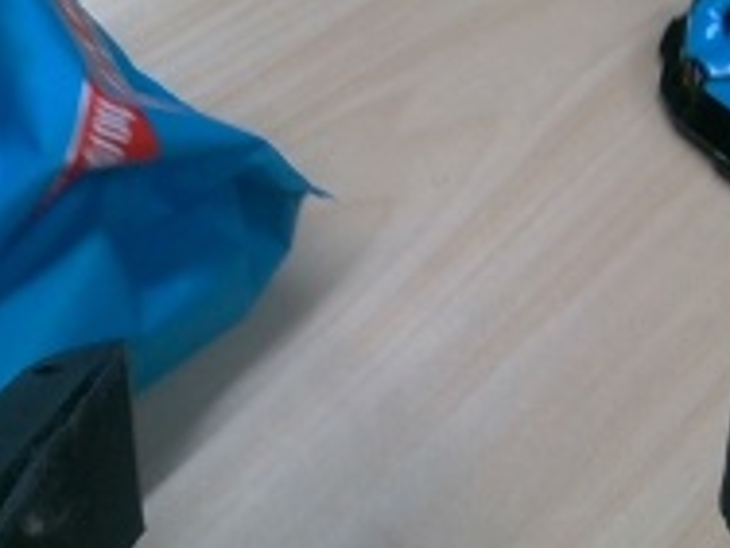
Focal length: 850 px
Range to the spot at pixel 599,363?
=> about 19cm
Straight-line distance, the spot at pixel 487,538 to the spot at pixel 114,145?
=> about 10cm
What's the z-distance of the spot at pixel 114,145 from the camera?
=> about 13cm
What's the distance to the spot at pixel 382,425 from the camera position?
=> about 17cm
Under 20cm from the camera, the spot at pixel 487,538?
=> yes
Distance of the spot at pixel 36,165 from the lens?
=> about 13cm
